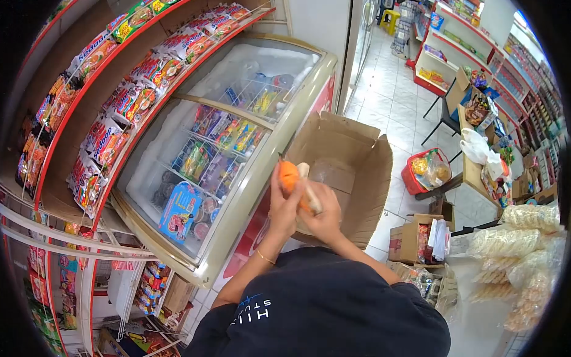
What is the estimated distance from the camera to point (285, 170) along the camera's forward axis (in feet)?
1.162

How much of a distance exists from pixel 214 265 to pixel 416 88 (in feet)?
8.682

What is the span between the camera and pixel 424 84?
1681 mm

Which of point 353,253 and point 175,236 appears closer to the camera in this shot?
point 353,253

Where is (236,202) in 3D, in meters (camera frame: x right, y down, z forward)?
(-0.146, 0.070, 0.546)

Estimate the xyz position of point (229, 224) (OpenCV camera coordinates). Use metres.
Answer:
(-0.166, 0.136, 0.532)

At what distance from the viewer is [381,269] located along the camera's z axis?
0.337 meters

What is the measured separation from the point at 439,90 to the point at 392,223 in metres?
1.926

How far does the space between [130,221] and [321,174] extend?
877 millimetres

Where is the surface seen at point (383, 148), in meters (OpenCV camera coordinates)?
(0.343, -0.106, 0.589)

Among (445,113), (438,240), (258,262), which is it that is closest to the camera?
(258,262)

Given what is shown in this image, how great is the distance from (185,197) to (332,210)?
0.471m

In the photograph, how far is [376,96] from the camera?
1698mm

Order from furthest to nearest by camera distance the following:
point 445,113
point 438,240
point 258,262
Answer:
point 445,113, point 438,240, point 258,262

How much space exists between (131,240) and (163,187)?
35.8 cm

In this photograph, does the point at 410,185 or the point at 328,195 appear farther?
the point at 410,185

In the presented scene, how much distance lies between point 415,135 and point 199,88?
181.6cm

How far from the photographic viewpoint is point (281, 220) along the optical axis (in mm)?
329

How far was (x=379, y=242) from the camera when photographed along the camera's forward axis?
47.02 inches

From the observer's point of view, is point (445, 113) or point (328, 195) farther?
point (445, 113)

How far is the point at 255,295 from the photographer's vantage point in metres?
0.226

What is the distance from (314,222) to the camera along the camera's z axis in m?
0.355

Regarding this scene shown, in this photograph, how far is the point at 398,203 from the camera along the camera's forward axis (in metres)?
1.299
